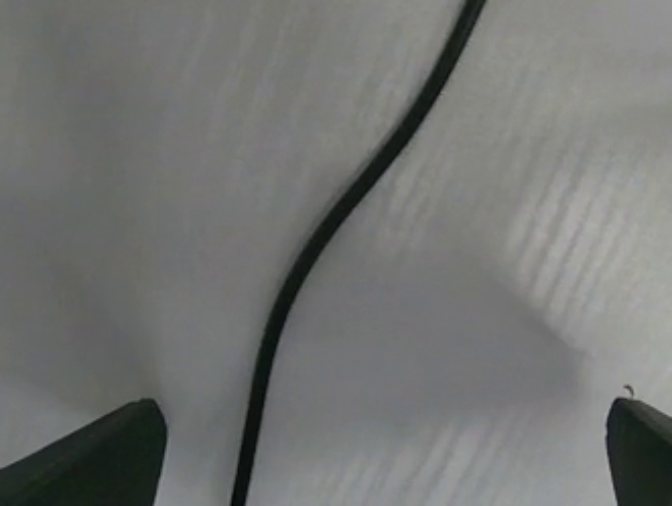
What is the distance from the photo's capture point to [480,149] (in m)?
0.147

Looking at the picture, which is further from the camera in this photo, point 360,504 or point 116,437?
point 360,504

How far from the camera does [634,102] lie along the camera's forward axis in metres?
0.147

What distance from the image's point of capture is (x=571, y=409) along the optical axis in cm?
15.9

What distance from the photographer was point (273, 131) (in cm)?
14.4

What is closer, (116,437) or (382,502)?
(116,437)

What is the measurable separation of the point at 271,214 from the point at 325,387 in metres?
0.035

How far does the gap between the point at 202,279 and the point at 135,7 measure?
0.157ft

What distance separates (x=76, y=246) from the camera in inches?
5.72

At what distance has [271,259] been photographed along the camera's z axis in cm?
14.8

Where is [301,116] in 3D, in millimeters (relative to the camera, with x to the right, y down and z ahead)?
(-7, -24, 144)

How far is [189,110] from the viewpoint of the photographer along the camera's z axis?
0.142 metres

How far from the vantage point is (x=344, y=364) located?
6.03 inches

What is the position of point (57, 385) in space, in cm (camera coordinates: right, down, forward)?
(-5.3, 2.5, 15.0)

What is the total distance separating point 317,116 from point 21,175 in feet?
0.173

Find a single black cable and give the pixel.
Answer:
(344, 214)
